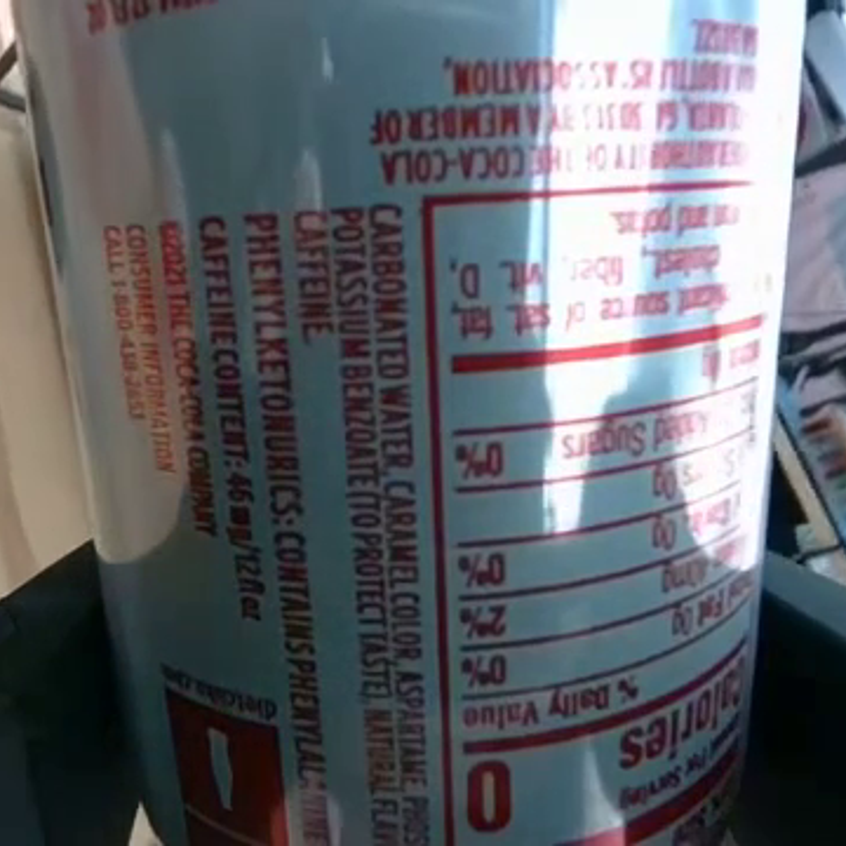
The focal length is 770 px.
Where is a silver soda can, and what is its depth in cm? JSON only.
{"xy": [419, 210], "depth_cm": 5.5}
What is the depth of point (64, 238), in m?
0.066
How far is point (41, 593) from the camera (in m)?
0.076
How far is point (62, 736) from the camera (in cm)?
6.7
